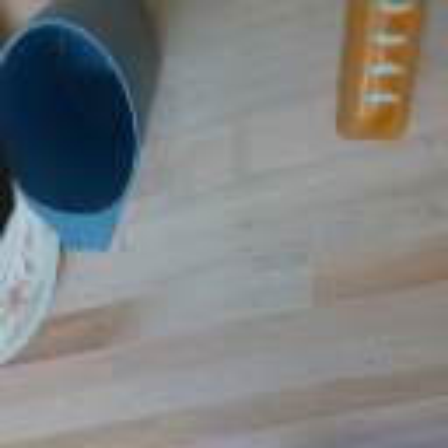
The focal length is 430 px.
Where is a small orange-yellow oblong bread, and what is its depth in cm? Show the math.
Location: (383, 36)
Edge pixels: (343, 64), (413, 73)
Apparent size = sqrt((413 - 343)^2 + (73 - 64)^2) = 71 px
Physical size: about 4.9 cm
Distance = focal length * physical size / apparent size = 430 * 4.9 / 71 = 29.7 cm
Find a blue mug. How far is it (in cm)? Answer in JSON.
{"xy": [78, 82], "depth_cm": 33.6}
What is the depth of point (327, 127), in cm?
33.5
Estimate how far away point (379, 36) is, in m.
0.30
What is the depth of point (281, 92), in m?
0.32
